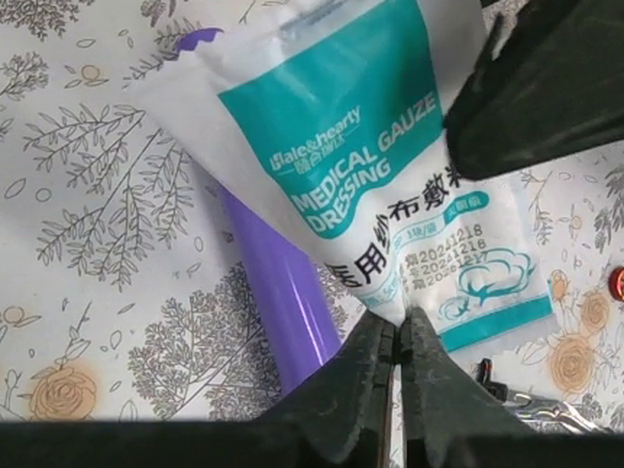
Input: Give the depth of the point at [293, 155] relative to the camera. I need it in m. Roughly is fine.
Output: 0.10
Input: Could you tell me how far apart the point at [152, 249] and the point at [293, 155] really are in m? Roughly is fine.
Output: 0.23
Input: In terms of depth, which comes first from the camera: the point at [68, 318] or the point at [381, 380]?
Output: point at [381, 380]
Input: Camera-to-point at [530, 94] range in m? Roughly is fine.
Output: 0.09
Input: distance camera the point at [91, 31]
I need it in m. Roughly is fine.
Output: 0.32
